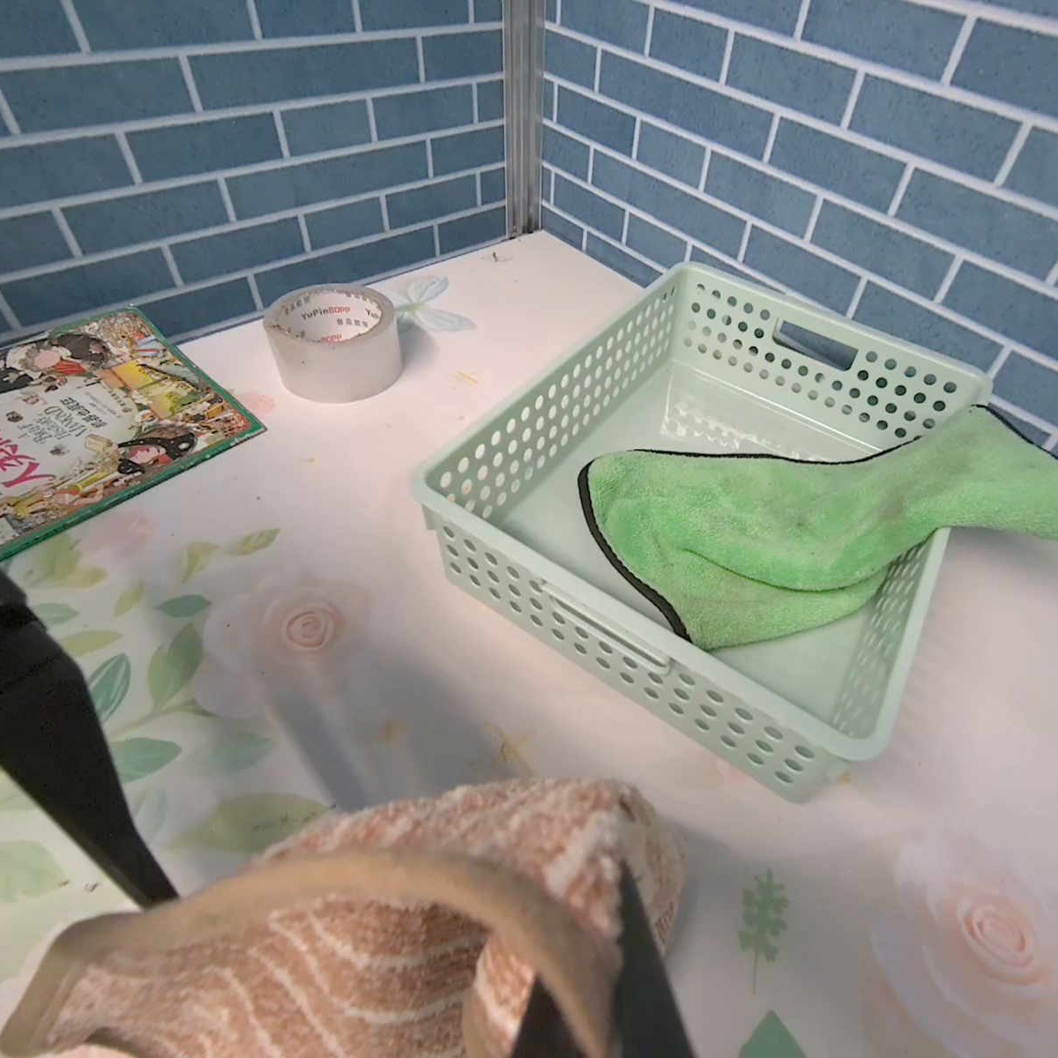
Tell me the width of the tape roll at (338, 317) in the real world. (Unit: centimeters) Leave out the unit.
=> 9.3
Say the depth of the tape roll at (338, 317). (Unit: centimeters) Leave out the unit.
=> 50.5
